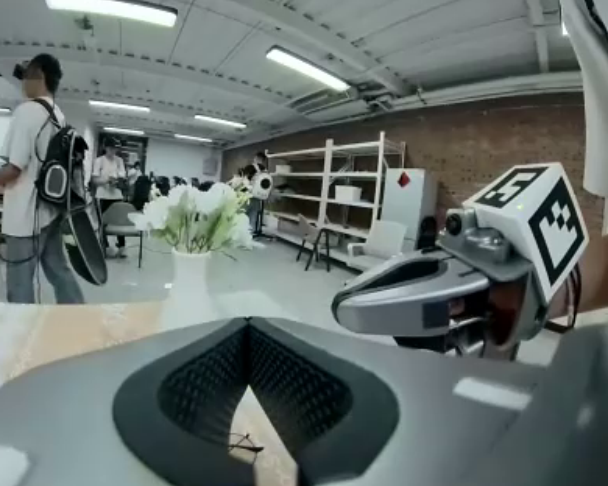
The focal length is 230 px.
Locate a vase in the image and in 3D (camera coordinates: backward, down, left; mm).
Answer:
[192, 290], at (-321, 75, 161)

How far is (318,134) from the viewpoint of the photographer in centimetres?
480.7

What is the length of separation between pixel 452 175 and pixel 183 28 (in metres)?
4.022

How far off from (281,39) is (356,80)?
60.22 inches

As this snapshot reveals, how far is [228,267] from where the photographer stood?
3.192m

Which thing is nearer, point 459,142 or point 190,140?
point 459,142

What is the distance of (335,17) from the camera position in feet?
6.026

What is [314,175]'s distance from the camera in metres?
4.275

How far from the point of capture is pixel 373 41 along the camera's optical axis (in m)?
2.223

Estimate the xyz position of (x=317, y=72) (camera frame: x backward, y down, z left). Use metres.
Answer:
(-2.430, -2.042, -0.256)

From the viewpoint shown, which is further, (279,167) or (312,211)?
(279,167)

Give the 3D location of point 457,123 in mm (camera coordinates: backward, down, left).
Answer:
(-2930, -1566, -2266)

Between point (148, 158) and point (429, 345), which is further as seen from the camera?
point (148, 158)

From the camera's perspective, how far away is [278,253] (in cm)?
420.2

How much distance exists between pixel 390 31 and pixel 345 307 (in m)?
3.143

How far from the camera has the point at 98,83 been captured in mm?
2636

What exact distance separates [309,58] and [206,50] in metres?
1.451

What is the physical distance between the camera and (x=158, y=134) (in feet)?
13.657
